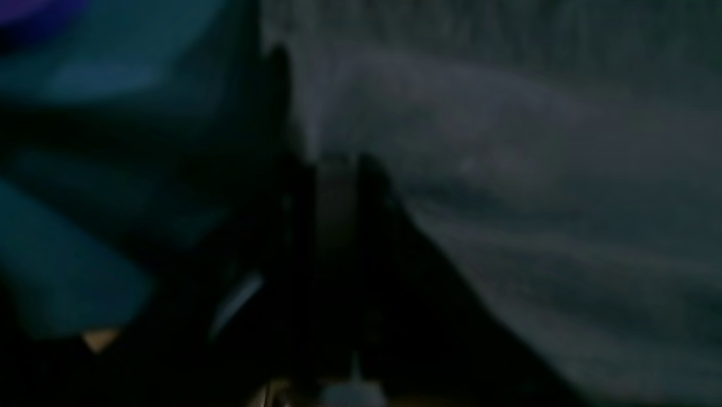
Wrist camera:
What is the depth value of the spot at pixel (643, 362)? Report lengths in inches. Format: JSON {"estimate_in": 7.0}
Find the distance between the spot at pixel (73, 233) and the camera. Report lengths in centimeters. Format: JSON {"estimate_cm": 13.7}
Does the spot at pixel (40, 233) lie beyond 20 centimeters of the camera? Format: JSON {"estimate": false}
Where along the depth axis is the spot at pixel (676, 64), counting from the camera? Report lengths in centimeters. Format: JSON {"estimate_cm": 19.8}
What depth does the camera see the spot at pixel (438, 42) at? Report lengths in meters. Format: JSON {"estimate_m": 0.176}
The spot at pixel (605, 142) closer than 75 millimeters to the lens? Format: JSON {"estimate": false}
